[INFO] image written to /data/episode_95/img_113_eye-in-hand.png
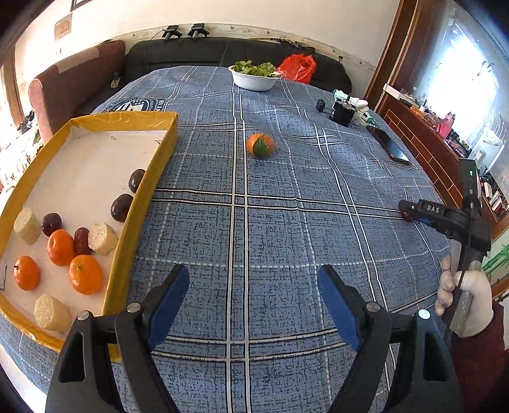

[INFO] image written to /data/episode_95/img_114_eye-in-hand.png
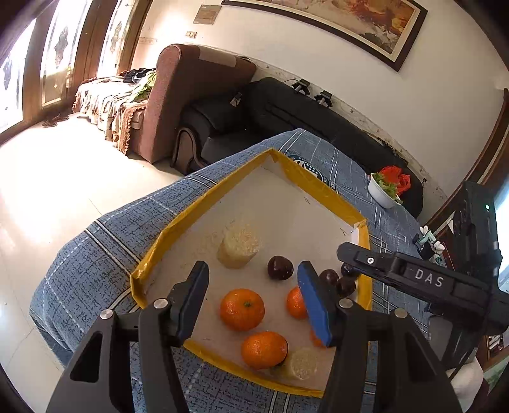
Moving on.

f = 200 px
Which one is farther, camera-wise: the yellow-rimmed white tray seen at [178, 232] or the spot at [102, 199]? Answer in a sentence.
The farther one is the spot at [102, 199].

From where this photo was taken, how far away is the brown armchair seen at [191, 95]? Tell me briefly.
Close to 1.096 metres.

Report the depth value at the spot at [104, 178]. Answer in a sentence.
The spot at [104, 178] sits about 1.075 metres away.

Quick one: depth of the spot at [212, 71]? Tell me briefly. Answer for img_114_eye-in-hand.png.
1.050 metres.

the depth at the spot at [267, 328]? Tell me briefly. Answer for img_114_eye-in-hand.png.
0.161 metres, roughly.

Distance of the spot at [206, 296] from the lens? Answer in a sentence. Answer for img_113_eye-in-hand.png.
Its depth is about 0.149 metres.

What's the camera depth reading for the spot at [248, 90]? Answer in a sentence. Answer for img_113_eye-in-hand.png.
That's 0.445 metres.

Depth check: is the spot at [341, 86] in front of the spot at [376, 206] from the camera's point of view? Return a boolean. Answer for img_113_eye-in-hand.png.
False

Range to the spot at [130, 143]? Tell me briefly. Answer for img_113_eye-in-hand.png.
Around 0.242 metres.

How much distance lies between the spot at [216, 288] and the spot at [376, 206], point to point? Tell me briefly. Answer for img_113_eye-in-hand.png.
Looks like 0.257 metres.

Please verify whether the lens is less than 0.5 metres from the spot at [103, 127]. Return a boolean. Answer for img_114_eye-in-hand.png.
False

